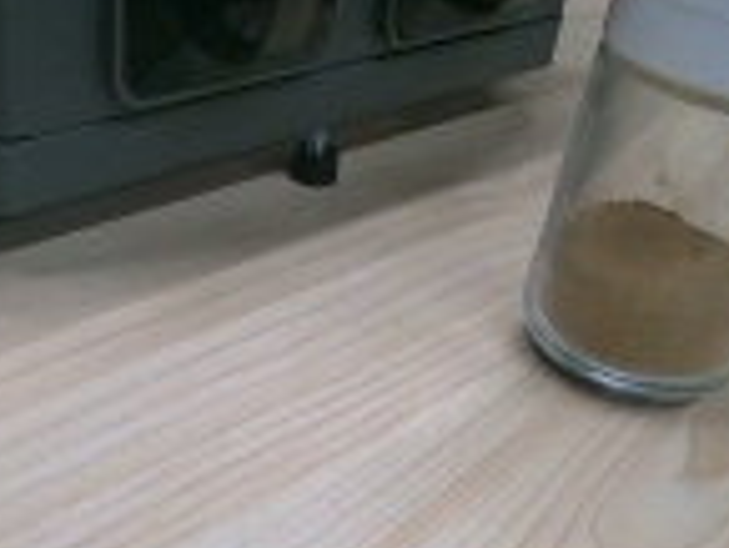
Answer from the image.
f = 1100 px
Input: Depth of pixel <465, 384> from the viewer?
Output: about 0.308 meters
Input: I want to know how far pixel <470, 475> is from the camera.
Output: about 0.271 meters
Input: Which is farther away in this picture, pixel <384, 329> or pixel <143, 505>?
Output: pixel <384, 329>
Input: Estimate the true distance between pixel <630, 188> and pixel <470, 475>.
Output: about 0.083 meters
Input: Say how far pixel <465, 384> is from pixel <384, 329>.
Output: about 0.032 meters
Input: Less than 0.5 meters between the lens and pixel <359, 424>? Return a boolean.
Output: true
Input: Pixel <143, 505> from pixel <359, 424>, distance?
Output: about 0.066 meters
